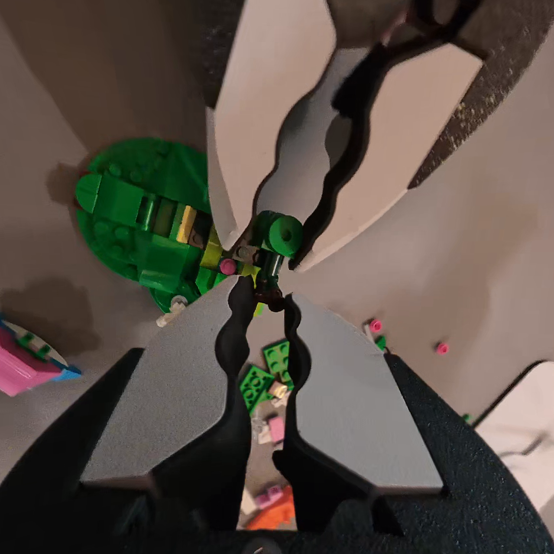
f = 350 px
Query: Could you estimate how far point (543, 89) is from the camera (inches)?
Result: around 9.9 inches
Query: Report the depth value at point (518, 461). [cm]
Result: around 30.1 centimeters
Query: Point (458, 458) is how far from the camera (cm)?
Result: around 6.5 centimeters
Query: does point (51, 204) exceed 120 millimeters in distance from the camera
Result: yep
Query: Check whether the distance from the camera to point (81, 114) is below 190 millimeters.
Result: yep
